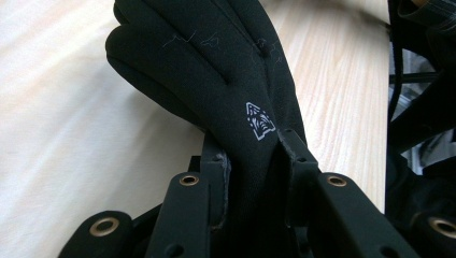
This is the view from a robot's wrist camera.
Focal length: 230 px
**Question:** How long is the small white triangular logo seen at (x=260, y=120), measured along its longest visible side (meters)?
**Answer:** around 0.014 m

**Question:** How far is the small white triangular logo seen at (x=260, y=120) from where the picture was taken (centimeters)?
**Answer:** around 8.8 cm

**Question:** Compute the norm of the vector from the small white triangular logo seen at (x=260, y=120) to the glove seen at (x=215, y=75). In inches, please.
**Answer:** around 1.0 in

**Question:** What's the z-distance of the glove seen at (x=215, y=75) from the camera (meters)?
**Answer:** around 0.089 m

